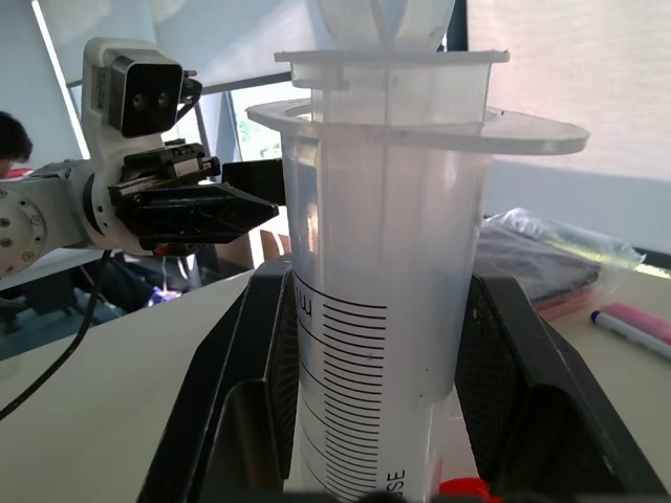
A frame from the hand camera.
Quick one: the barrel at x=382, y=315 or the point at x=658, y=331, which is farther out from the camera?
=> point at x=658, y=331
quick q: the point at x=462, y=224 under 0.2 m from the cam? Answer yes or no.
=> Yes
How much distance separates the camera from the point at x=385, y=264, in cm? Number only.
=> 6.7
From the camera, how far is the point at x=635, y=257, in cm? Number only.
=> 54.0
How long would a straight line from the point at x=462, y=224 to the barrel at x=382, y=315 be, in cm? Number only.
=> 2.0
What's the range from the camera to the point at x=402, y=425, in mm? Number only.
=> 81
